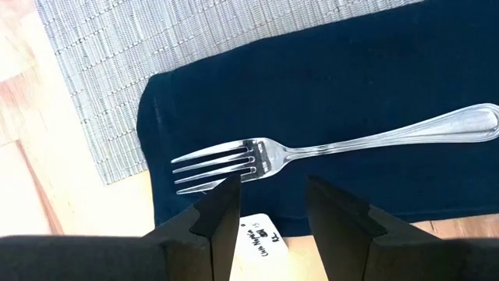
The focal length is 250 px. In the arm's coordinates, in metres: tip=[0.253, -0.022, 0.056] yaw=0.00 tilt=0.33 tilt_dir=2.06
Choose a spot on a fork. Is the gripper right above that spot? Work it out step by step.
Fork: pixel (327, 148)
Spot straight below the gripper: (281, 167)
Error right in the image ≈ 0.029 m
Error up in the image ≈ 0.013 m
Image right, in the arm's axes = (cos(yaw), sin(yaw)) = (cos(0.00), sin(0.00)) = (1.000, 0.000)
Image up, in the arm's axes = (-sin(yaw), cos(yaw)) = (0.000, 1.000)
Move = error right × image right + error up × image up = 0.029 × (1.000, 0.000) + 0.013 × (0.000, 1.000) = (0.029, 0.013) m
Target = tip + move = (0.253, -0.022) + (0.029, 0.013) = (0.282, -0.009) m
Length of the move = √(0.029² + 0.013²) = 0.032 m
Lined up (within 0.02 m)? 0.032 ≥ 0.02, so no
